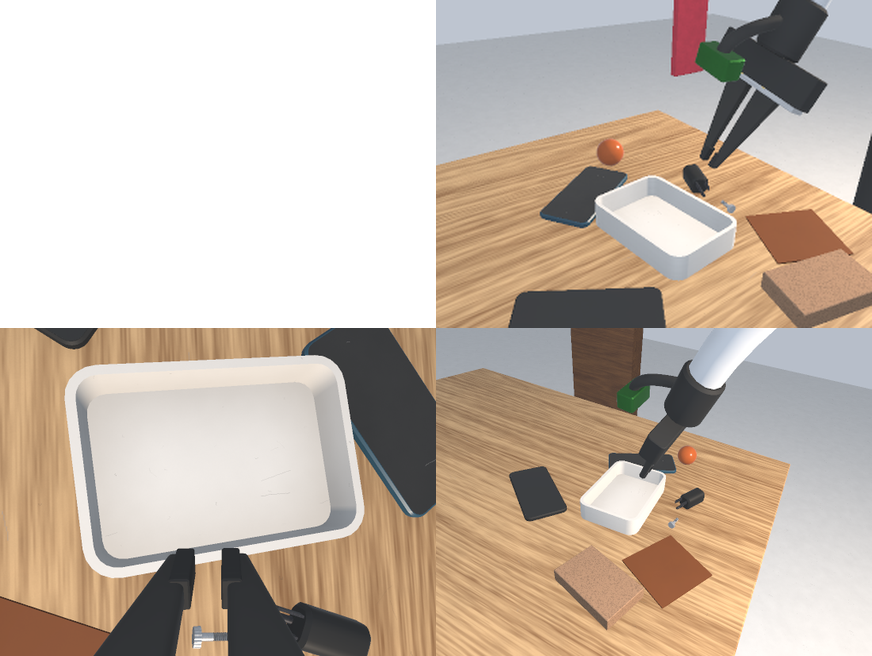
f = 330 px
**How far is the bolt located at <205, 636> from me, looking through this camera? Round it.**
8 inches

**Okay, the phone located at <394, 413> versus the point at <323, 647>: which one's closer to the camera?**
the point at <323, 647>

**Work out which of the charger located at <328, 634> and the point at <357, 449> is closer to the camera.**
the charger located at <328, 634>

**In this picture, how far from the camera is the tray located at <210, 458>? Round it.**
8 inches

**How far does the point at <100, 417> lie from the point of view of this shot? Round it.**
8 inches

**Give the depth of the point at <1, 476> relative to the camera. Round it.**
7 inches

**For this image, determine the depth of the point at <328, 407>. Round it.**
8 inches

